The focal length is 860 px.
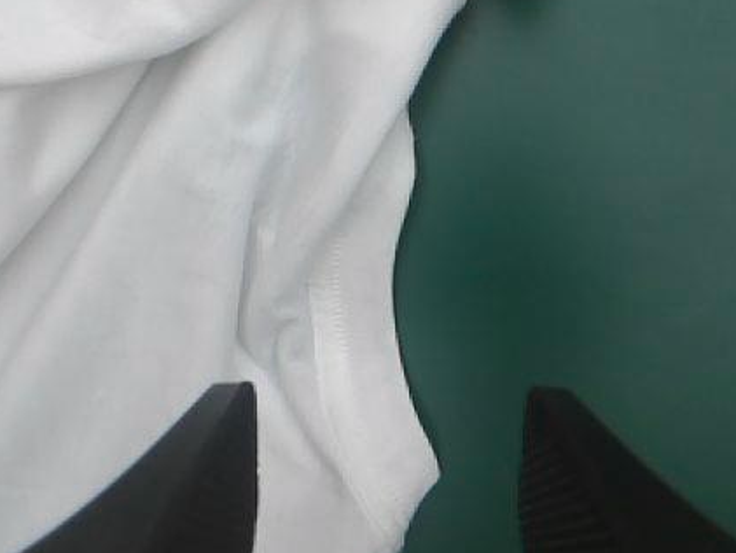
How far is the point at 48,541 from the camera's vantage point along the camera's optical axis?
0.082 meters

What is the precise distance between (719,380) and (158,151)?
0.578 ft

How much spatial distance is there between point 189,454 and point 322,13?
0.164 meters

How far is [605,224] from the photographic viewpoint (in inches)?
9.91

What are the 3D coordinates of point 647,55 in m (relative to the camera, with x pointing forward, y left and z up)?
(0.245, -0.081, 0.064)

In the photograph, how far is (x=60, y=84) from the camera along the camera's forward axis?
241 millimetres

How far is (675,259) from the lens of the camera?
250 mm

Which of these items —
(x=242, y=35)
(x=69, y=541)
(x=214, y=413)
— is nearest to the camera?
(x=69, y=541)

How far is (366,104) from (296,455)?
110mm

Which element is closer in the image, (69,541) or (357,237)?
(69,541)

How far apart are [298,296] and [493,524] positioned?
0.090 m

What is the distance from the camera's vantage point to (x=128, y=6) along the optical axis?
0.731 ft

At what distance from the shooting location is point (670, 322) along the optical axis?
0.252 m

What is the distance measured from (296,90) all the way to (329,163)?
0.026m

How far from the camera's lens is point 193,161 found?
25.2cm

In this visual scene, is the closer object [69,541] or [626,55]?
[69,541]

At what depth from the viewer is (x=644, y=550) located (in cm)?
8.1

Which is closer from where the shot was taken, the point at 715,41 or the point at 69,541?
the point at 69,541

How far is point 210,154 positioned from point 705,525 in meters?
0.192

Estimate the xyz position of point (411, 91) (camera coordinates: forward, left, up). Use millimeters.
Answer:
(237, -12, 51)

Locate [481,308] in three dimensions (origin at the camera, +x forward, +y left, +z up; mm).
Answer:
(260, -34, -10)

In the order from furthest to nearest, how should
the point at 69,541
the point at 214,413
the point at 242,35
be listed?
the point at 242,35 > the point at 214,413 > the point at 69,541

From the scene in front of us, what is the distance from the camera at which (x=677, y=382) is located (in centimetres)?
25.3
